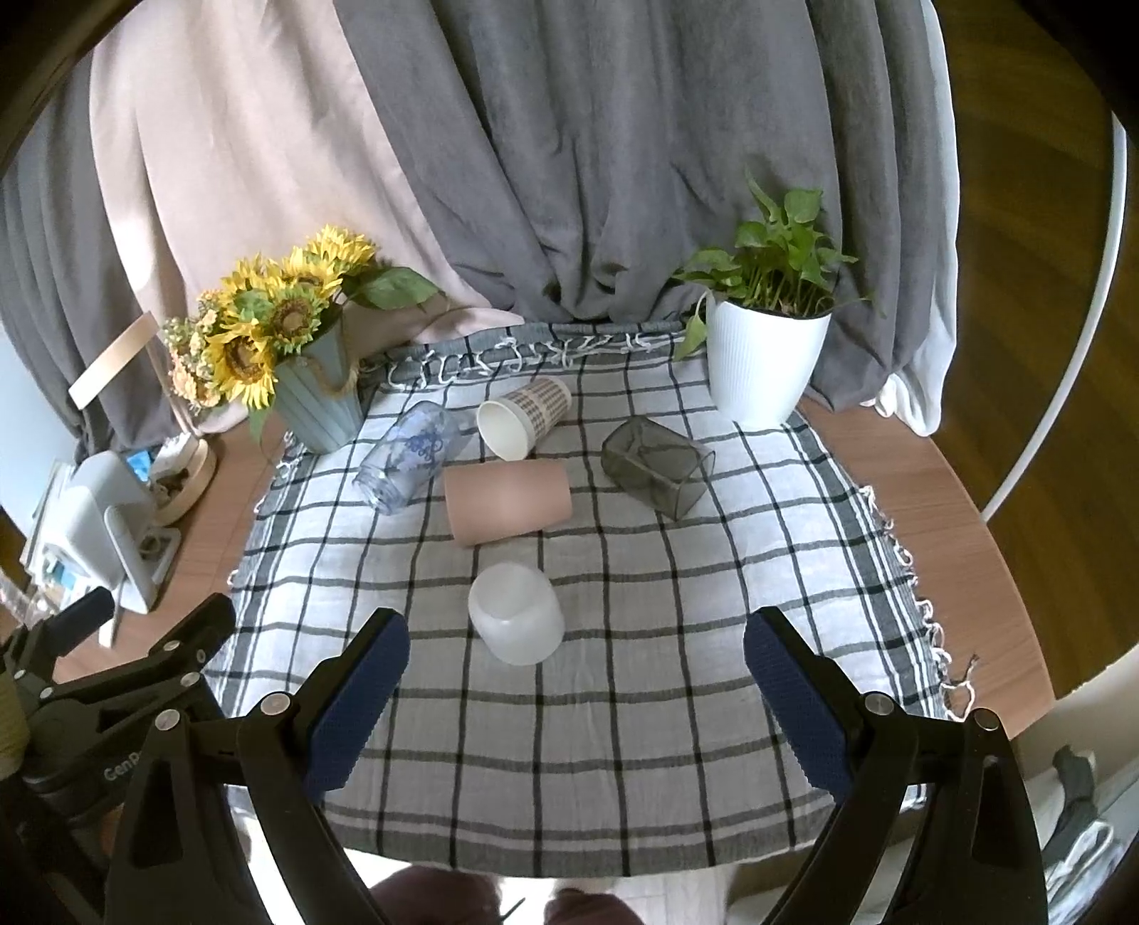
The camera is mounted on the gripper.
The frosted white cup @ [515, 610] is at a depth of 290 mm.
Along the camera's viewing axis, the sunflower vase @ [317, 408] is 469 mm out.
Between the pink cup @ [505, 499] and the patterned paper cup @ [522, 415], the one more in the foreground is the pink cup.
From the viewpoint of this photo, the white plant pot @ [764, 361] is 409 mm away.
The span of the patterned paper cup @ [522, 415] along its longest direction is 110 mm.
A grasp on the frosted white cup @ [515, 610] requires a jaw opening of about 62 mm.
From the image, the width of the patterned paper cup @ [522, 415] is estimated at 62 mm.
